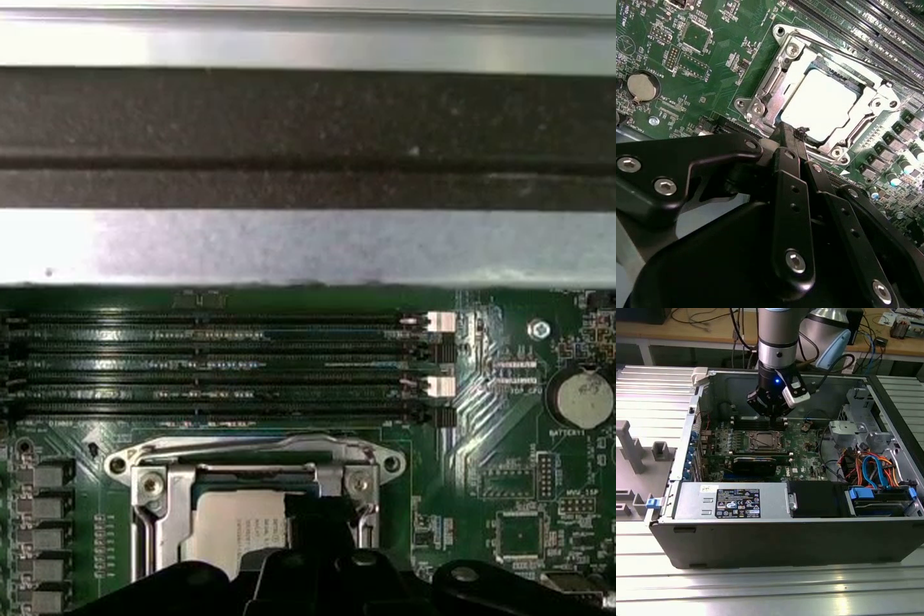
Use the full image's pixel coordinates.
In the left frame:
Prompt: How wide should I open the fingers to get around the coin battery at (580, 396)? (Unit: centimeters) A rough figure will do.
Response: Close to 2 cm.

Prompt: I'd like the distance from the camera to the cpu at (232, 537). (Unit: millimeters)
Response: Its depth is about 187 mm.

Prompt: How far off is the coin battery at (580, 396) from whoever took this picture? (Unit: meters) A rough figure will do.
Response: 0.19 m, roughly.

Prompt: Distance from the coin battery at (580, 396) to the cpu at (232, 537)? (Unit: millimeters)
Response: The distance is about 126 mm.

